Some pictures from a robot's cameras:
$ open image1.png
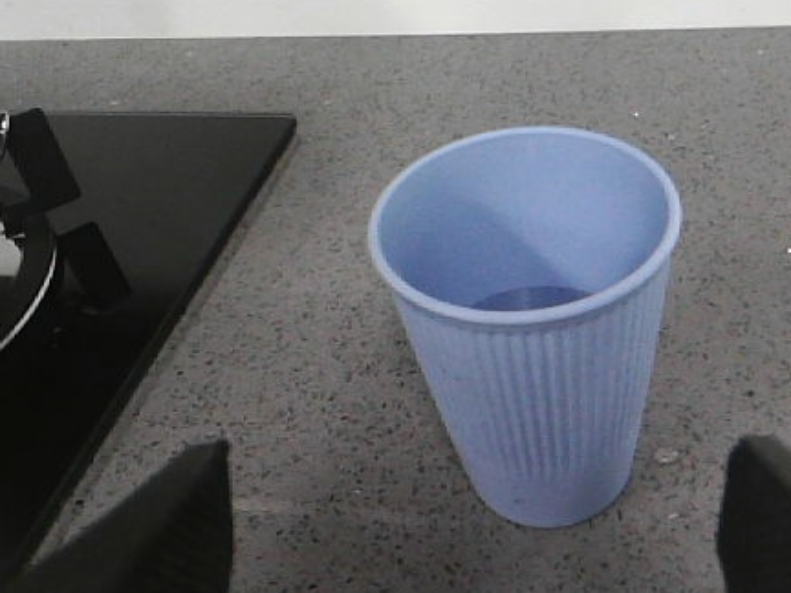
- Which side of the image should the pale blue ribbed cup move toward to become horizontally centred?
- left
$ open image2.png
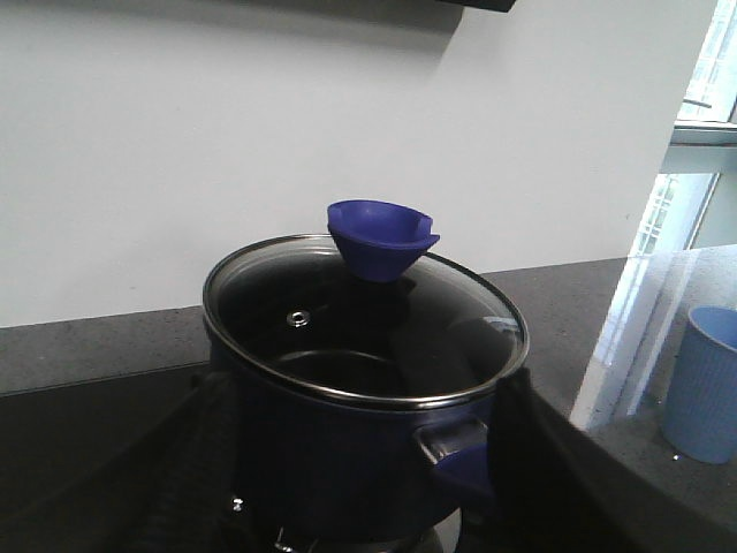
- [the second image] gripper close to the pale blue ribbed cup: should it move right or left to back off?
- left
